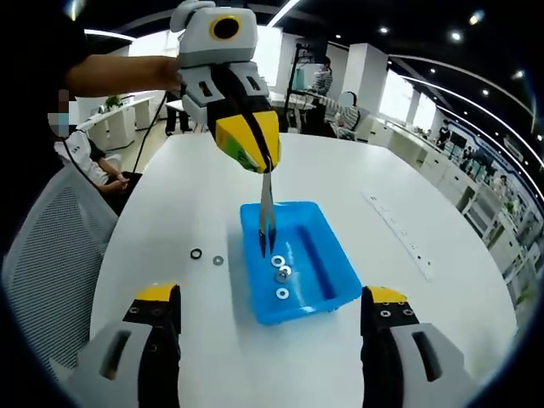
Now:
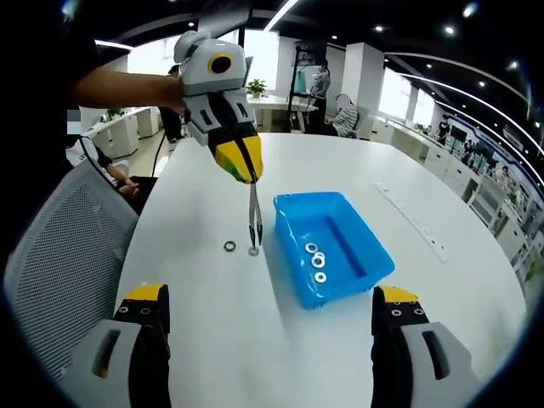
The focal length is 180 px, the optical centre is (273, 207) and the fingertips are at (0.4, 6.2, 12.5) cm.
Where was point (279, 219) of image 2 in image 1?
[245, 230]
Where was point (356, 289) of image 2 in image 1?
[321, 309]
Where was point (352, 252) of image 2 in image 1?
[322, 267]
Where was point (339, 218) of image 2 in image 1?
[312, 229]
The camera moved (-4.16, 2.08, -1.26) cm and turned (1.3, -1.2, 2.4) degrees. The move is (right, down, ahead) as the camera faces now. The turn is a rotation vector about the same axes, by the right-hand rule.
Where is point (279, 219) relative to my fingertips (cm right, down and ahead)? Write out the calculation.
In image 1: (245, 230)
Lens distortion: small
Corrected for the turn = (245, 230) rotated by (-1.3, 1.2, -2.4) degrees = (250, 235)
Disparity in x = 250 − 279 = -29 px
Pixels from centre = 250 − 273 = -23 px
Depth = (focal length × move right − pixels from centre × move ahead) ÷ disparity = (180 × (-4.16) − (-23) × (-1.26)) ÷ (-29) = (-748.8 − 28.98) ÷ (-29) = -777.78 ÷ (-29) = 26.8 cm
Right of the camera = (x − centre x) × depth ÷ focal length = (279 − 273) × 26.8 ÷ 180 = 0.9 cm
Down from the camera = (y − centre y) × depth ÷ focal length = (219 − 207) × 26.8 ÷ 180 = 1.8 cm
From the fingertips = (right, down, depth) − fingertips = (0.9, 1.8, 26.8) − (0.4, 6.2, 12.5) = (0.5, -4.4, 14.3) cm
Is that point where the fingertips would close? no
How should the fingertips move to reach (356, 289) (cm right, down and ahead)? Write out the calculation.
In image 1: (321, 309)
Lens distortion: too large to triangulate
Depth by eye ≈ 16.1 cm
Right of the camera ≈ 8.8 cm
Down from the camera ≈ 8.7 cm
From the fingertips = (right, down, depth) − fingertips = (8.8, 8.7, 16.1) − (0.4, 6.2, 12.5) = (8.4, 2.5, 3.6) cm
Is that point where the fingertips would close? no
